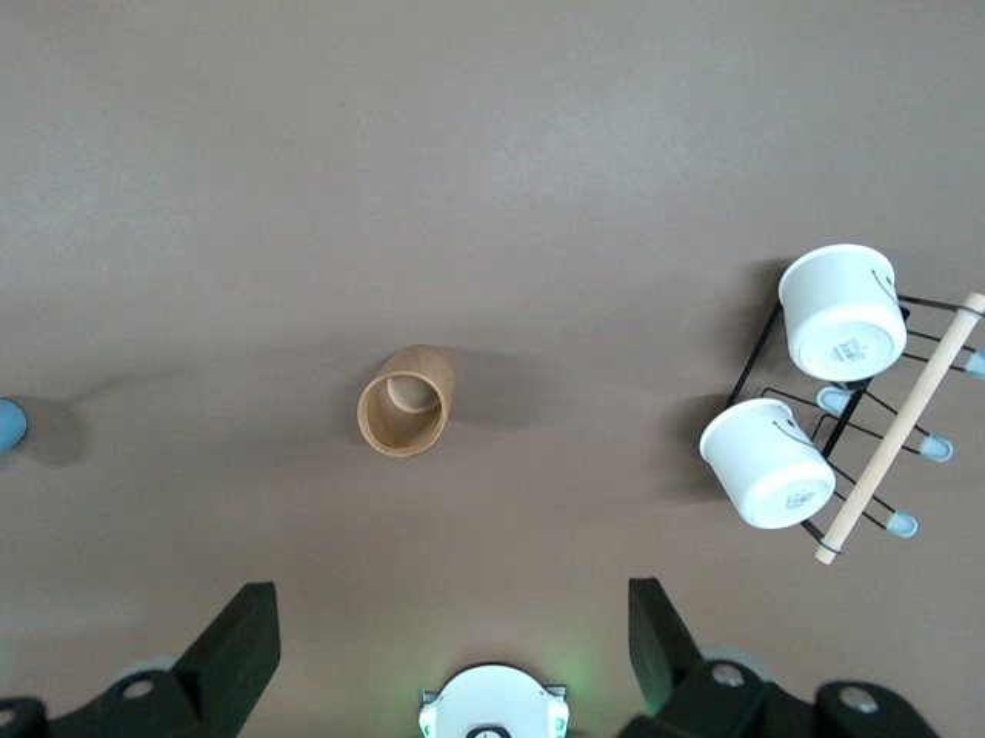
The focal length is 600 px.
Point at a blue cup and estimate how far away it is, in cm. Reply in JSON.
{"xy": [8, 423], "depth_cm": 63.4}
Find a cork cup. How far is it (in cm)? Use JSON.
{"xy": [407, 405], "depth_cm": 63.0}
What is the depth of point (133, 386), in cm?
66.0
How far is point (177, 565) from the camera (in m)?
0.715
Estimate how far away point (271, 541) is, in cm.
70.5
